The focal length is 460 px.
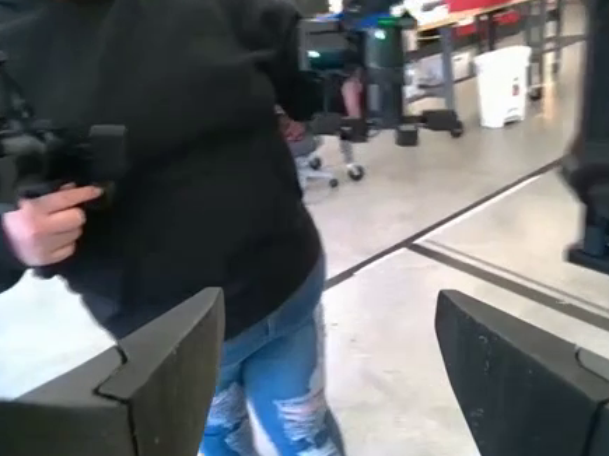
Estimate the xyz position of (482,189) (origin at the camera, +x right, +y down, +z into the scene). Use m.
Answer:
(1.148, -0.249, 2.972)

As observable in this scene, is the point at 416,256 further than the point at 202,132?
Yes

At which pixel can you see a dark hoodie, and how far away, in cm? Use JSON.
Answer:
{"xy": [170, 151], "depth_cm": 50.6}

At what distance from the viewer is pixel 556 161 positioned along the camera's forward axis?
3.124 meters

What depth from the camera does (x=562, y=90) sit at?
185.80 inches

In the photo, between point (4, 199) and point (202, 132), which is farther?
point (202, 132)

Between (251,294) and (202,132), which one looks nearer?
(202,132)

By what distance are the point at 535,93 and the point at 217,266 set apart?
4773 millimetres

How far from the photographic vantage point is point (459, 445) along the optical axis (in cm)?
137.1

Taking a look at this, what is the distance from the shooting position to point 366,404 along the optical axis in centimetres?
158.2

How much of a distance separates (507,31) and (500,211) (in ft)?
9.027

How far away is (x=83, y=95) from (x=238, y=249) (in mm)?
249

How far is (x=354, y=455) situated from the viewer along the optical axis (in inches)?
55.51

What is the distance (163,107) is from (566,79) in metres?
5.694

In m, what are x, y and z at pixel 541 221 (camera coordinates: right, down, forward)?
(1.277, -0.034, 2.484)

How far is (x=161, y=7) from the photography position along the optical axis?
0.498m

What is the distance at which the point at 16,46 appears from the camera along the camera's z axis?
45.0cm

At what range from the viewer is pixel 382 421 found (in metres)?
1.506
